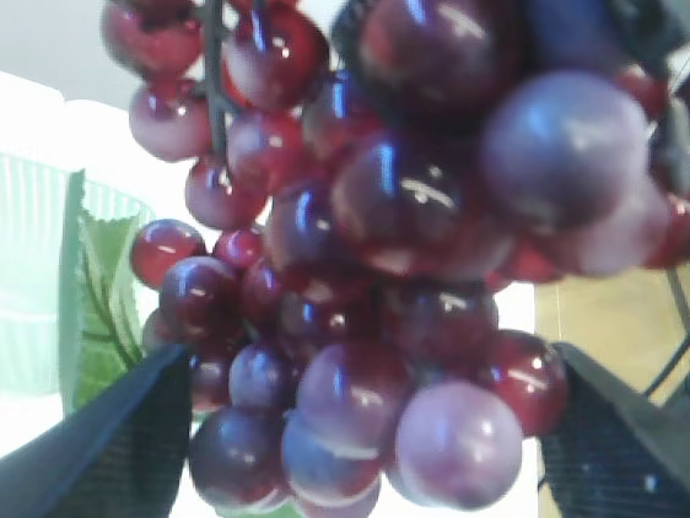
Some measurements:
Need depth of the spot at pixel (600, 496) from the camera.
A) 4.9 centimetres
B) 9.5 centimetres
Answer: B
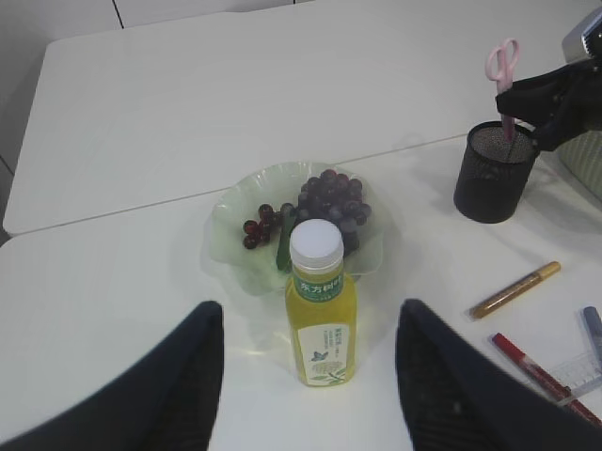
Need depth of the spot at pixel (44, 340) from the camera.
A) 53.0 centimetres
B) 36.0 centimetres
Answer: A
